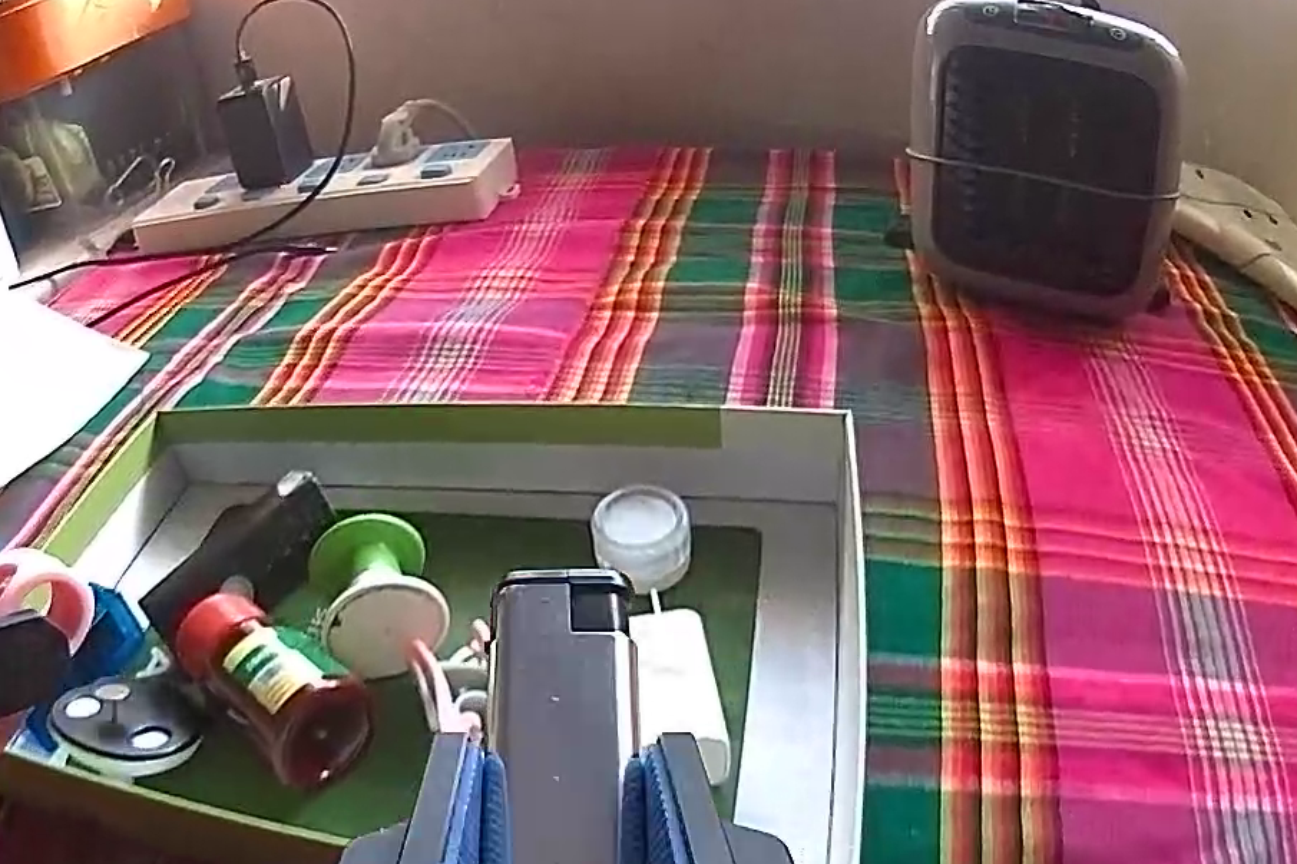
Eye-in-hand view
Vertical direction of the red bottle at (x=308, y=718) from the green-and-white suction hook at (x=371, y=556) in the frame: down
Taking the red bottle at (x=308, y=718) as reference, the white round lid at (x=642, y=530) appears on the right side in the photo.
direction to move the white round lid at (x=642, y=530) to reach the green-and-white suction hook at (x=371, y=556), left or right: left
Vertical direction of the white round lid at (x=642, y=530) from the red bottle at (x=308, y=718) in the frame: up
